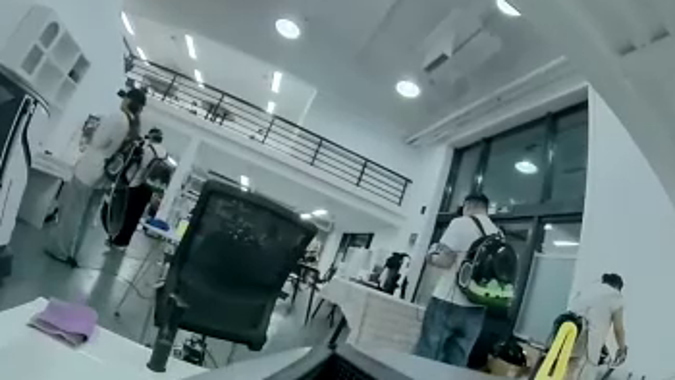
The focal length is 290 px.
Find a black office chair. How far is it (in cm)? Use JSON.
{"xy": [236, 269], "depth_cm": 112.0}
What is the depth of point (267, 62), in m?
6.111
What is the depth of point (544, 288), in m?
3.344
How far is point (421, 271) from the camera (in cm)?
586.1
